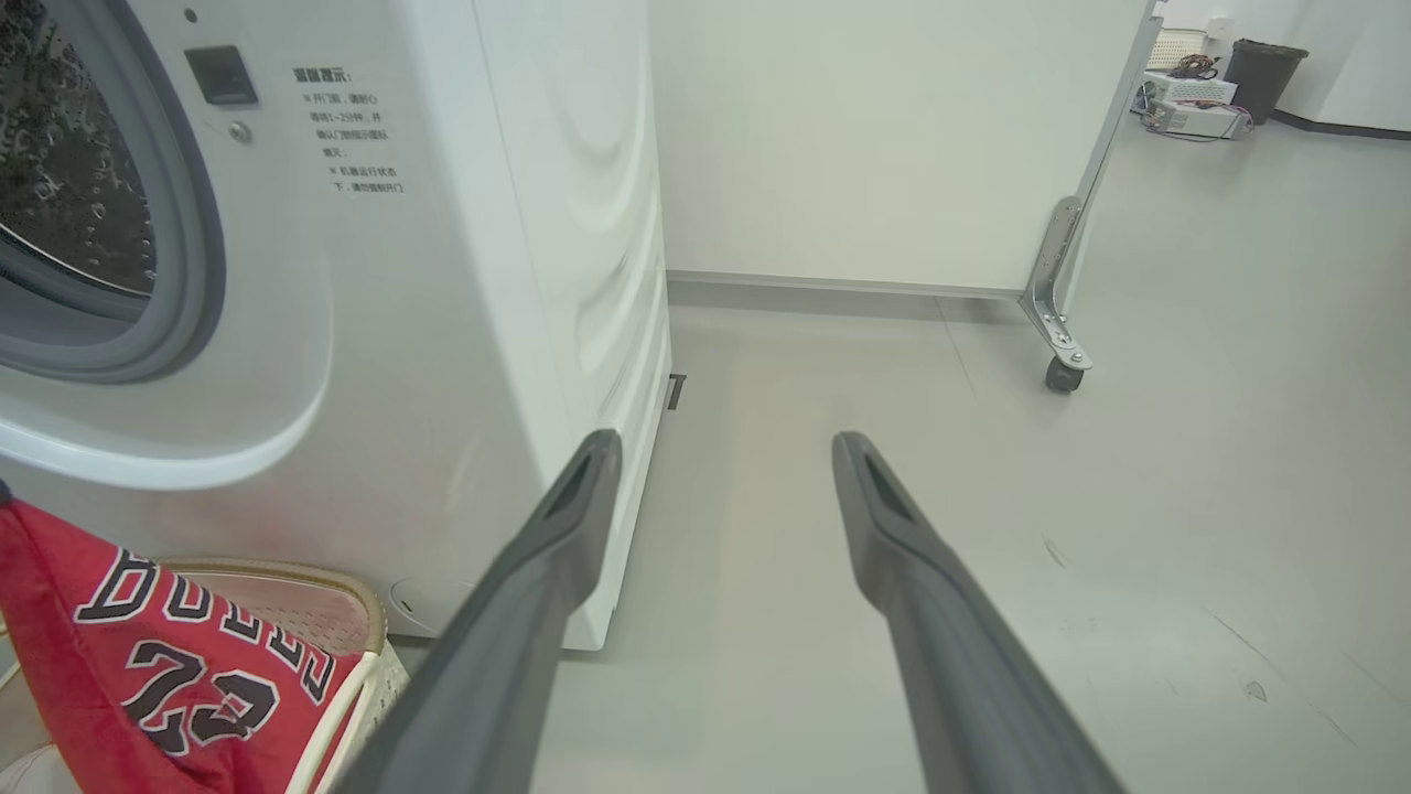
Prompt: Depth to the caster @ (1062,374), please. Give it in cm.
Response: The camera is 76.5 cm from the caster @ (1062,374).

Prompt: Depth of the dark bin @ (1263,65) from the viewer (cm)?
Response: About 197.4 cm.

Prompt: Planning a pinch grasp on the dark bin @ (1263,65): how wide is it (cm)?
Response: I'd say 23.8 cm.

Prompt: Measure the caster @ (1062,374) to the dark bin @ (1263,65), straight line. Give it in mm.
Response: ~2412 mm

